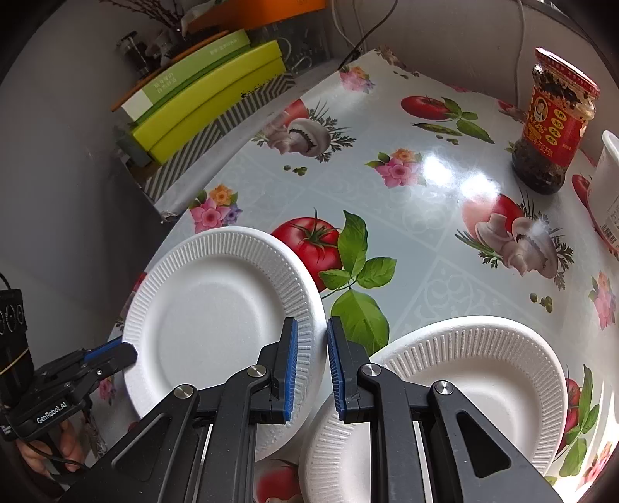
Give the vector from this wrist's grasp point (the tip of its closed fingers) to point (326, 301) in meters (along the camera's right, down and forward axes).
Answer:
(0.010, -0.010, 0.029)

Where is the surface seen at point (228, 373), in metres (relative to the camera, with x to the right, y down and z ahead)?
(-0.054, 0.073, 0.139)

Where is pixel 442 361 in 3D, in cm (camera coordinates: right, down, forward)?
(7.2, 5.3, 10.5)

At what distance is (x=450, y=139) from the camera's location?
0.19 metres

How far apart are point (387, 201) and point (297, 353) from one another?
0.438ft

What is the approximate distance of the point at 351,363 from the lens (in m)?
0.08

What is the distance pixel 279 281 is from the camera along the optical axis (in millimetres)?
146

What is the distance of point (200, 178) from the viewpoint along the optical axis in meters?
0.29

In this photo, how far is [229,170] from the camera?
8.66 inches

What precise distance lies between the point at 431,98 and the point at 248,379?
0.36m

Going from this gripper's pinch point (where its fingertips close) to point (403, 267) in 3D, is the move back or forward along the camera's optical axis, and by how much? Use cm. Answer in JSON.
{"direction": "forward", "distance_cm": 2.4}

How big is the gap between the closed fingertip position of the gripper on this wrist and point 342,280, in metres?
0.05

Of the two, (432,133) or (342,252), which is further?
(432,133)

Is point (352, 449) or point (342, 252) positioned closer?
point (352, 449)

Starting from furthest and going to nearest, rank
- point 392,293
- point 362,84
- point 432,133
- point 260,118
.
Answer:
1. point 260,118
2. point 362,84
3. point 432,133
4. point 392,293

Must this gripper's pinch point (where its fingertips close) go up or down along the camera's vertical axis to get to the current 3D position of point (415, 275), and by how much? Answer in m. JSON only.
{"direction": "up", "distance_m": 0.028}

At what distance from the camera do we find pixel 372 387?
0.07 meters

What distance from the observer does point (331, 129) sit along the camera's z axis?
0.24 metres

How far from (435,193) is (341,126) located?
0.446ft

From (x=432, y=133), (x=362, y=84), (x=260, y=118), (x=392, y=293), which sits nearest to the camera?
(x=392, y=293)

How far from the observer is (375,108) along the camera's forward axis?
0.795 ft

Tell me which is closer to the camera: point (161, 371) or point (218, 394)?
point (218, 394)

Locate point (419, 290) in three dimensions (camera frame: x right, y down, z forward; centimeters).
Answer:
(7.3, 1.8, 14.3)

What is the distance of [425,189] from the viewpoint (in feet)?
0.58

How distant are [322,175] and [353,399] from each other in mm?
191

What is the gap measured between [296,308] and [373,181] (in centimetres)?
13.0

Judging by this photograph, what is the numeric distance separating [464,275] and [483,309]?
2.7 centimetres
